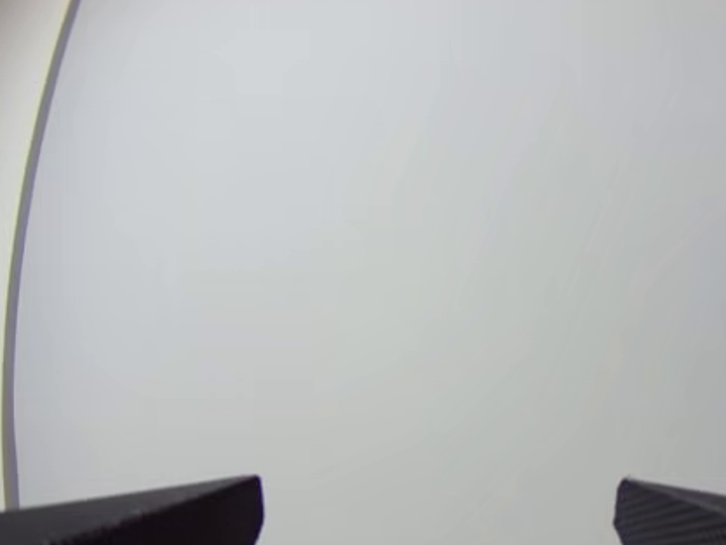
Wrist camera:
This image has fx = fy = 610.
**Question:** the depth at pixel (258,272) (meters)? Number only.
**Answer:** 0.672

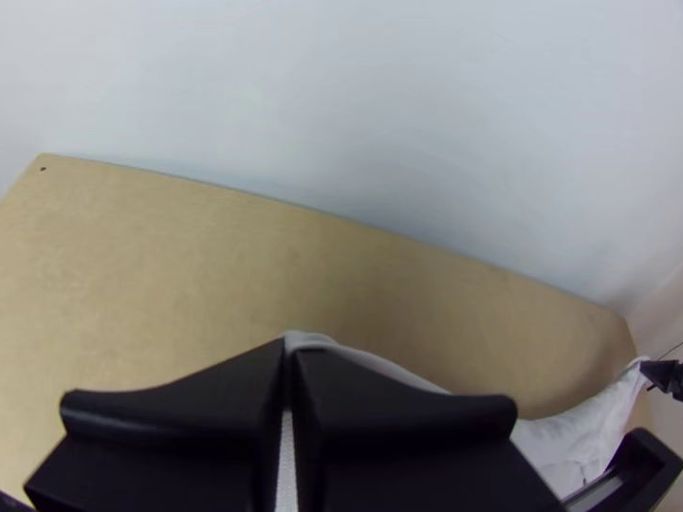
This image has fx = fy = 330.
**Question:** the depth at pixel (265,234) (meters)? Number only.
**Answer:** 0.294

